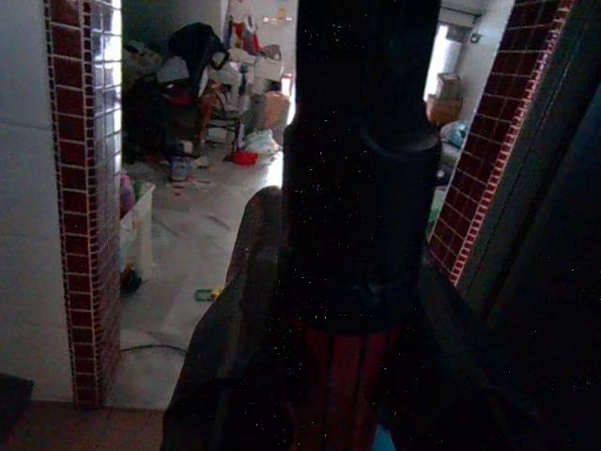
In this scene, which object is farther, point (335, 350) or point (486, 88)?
point (486, 88)

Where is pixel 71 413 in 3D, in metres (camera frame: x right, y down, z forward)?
(-0.581, 0.478, 0.954)

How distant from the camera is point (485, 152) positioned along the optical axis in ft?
2.985

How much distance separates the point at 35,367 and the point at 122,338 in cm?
28.1

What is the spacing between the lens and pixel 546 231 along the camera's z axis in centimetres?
86.1

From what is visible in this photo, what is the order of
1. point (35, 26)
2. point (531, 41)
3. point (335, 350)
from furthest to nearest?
point (531, 41) → point (35, 26) → point (335, 350)

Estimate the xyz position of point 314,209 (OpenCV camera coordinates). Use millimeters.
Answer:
(2, -2, 57)

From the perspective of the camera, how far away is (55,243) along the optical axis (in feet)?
2.649

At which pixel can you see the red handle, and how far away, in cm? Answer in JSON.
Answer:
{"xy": [342, 377], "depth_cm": 6.6}

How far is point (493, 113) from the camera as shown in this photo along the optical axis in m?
0.895

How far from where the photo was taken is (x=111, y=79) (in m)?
0.791

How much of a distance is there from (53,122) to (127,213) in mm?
454

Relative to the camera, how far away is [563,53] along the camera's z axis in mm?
753

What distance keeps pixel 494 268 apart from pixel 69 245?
0.974 m

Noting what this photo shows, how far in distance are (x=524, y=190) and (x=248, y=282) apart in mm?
939

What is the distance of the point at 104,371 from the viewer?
0.981 m

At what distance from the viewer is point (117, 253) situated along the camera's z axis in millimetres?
975

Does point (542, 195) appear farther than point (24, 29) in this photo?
Yes
